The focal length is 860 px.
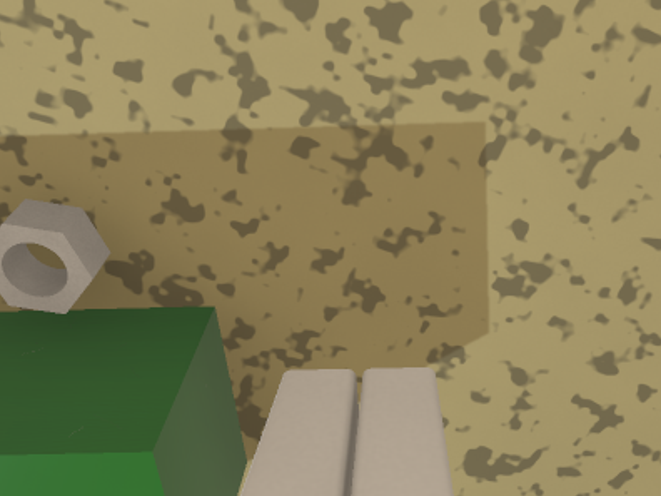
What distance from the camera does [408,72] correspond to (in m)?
0.210

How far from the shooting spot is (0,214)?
24.7 centimetres

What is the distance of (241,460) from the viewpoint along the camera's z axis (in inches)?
10.95

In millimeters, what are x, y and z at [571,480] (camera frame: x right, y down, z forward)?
(78, 75, 273)

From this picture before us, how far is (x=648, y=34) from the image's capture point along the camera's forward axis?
0.645 feet

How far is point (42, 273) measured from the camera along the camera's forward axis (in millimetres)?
251

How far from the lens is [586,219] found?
0.736 ft

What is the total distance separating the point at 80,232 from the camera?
0.783 ft

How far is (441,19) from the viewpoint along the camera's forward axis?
20.2 centimetres

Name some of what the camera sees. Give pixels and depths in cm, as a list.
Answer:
- nut (30, 273): 24.9 cm

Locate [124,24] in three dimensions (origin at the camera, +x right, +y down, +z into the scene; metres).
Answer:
(-0.048, -0.054, 0.214)
